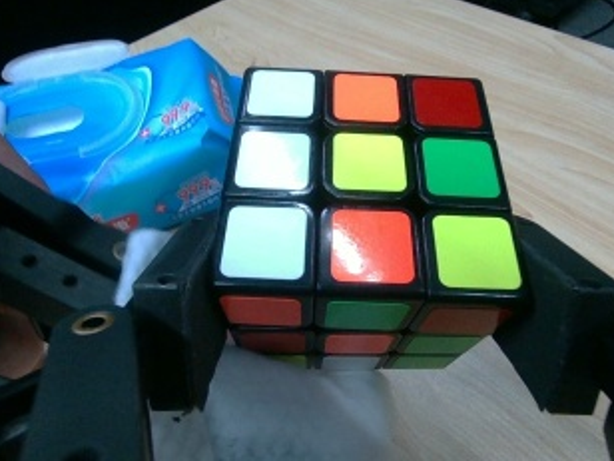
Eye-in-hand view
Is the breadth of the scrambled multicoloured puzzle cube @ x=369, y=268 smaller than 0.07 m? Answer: Yep.
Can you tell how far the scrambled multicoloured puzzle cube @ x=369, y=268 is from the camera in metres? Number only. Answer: 0.07
